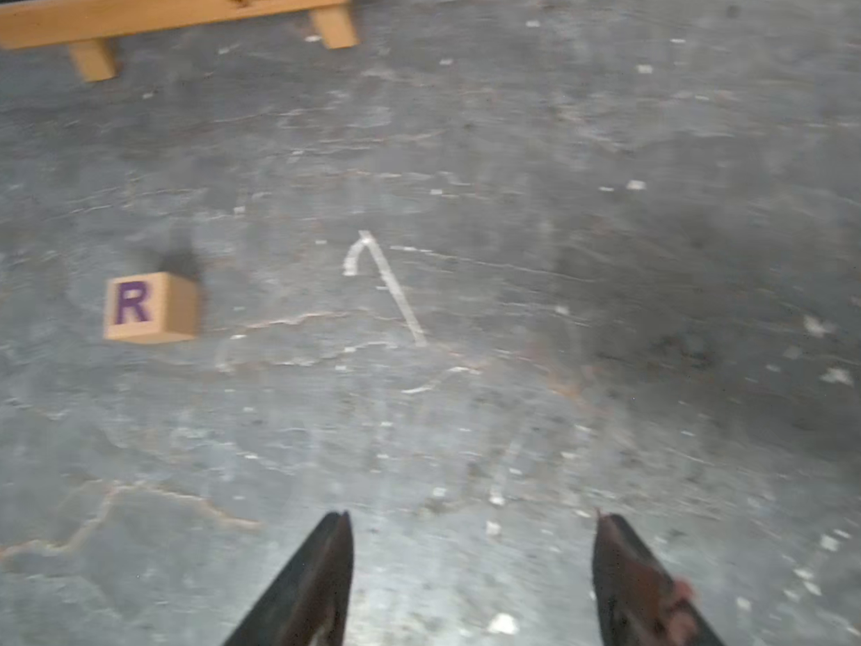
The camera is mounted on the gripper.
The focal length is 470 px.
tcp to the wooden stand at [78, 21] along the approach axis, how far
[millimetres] 208mm
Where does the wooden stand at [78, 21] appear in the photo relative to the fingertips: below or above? above
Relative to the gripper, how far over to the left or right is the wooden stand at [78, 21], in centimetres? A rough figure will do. 21cm to the left
